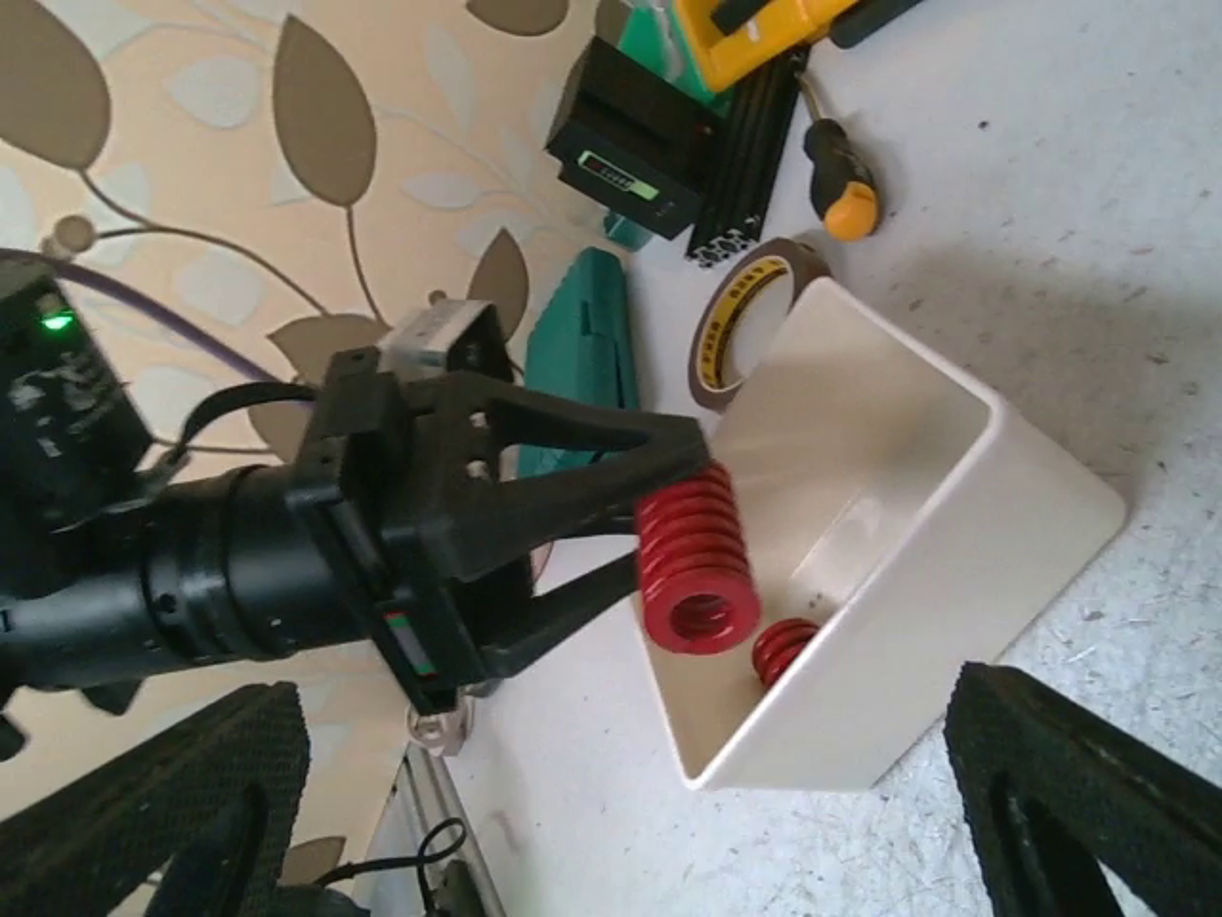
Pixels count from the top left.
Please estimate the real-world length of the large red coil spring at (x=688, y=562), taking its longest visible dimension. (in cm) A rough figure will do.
5
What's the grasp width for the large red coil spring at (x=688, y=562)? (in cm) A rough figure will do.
3
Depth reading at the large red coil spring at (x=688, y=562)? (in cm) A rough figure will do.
18
